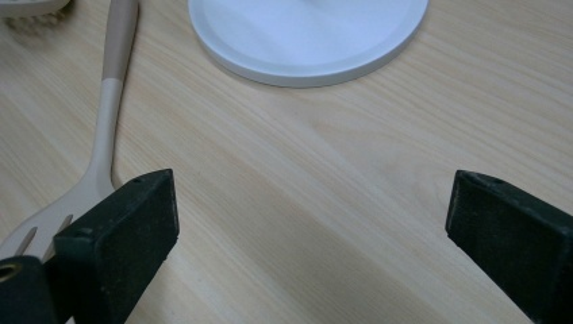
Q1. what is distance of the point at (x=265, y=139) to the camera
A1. 21 cm.

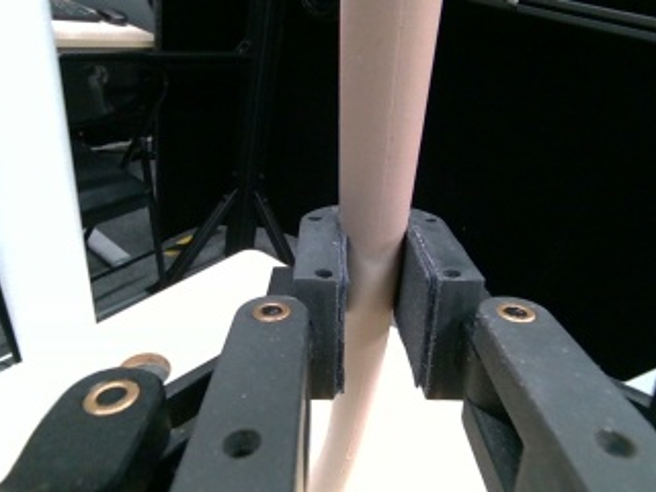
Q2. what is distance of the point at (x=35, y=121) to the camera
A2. 9 cm.

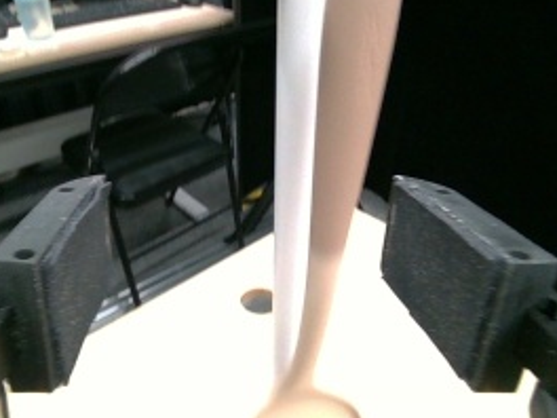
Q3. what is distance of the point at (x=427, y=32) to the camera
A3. 131 cm.

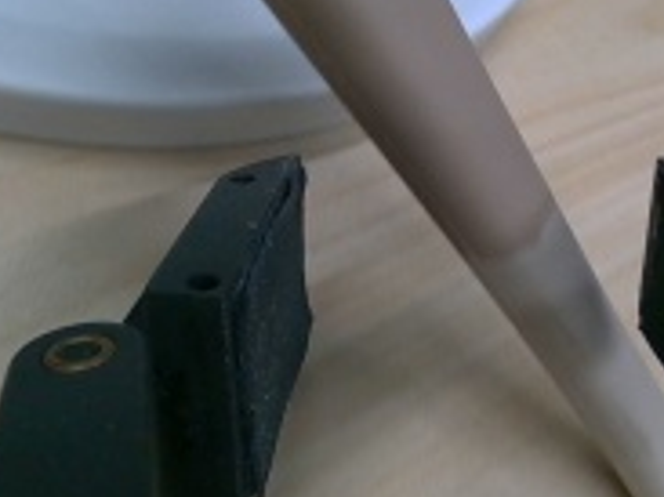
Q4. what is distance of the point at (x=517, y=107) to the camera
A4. 16 cm.

